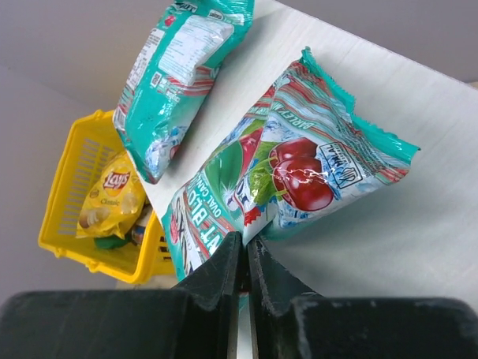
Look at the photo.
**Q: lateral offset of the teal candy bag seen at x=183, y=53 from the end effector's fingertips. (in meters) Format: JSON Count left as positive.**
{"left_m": 0.049}

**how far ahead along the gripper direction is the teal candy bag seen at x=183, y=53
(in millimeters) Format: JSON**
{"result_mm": 159}

